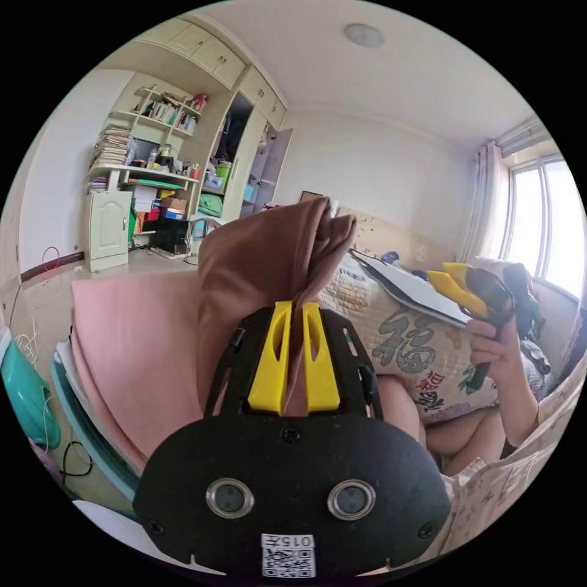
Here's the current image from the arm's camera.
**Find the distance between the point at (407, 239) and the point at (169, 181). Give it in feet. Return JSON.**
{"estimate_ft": 11.6}

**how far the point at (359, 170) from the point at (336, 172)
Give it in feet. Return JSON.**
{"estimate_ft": 1.3}

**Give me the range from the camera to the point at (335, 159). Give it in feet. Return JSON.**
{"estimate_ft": 7.6}

